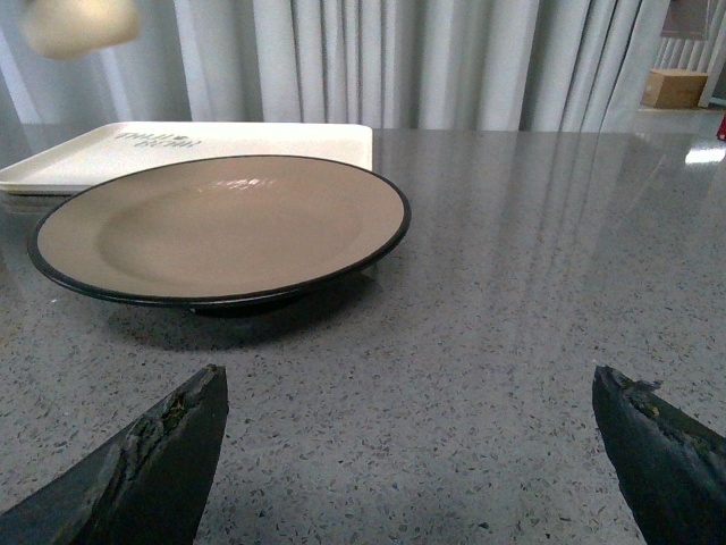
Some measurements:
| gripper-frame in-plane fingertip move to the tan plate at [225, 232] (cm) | 10.7 to the left; 6.2 down |
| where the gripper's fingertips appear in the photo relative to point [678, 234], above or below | below |
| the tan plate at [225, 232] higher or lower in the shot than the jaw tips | higher |
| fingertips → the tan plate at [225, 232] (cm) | 25.0 |
